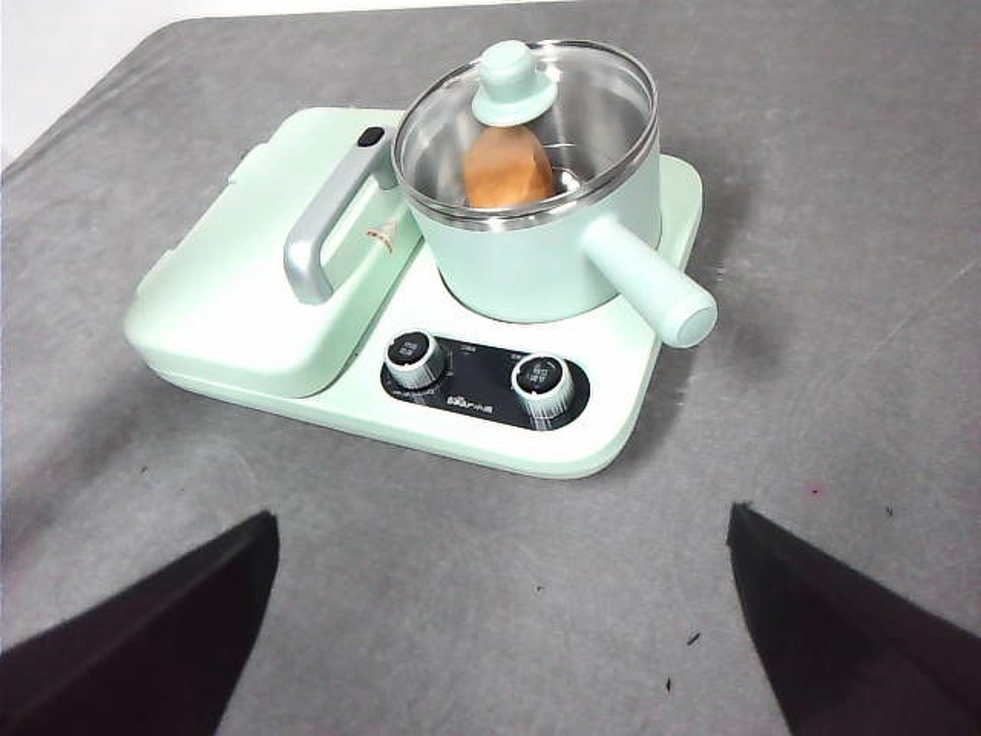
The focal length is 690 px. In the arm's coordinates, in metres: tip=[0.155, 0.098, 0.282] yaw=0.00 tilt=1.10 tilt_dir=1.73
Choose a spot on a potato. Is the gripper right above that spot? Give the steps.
Potato: pixel (506, 170)
Where the gripper would land: below the picture
Offset right in the picture ≈ -0.033 m
Offset up in the picture ≈ 0.287 m
Picture right, in the arm's axes = (cos(yaw), sin(yaw)) = (cos(0.00), sin(0.00)) = (1.000, 0.000)
Picture up, in the arm's axes = (-sin(yaw), cos(yaw)) = (0.000, 1.000)
Move = offset right · picture right + offset up · picture up = -0.033 · (1.000, 0.000) + 0.287 · (0.000, 1.000) = (-0.033, 0.287) m
New position = tip + move = (0.155, 0.098) + (-0.033, 0.287) = (0.122, 0.385) m
Distance to move = √((-0.033)² + 0.287²) = 0.289 m
Lined up (within 0.02 m)? 0.289 ≥ 0.02, so no
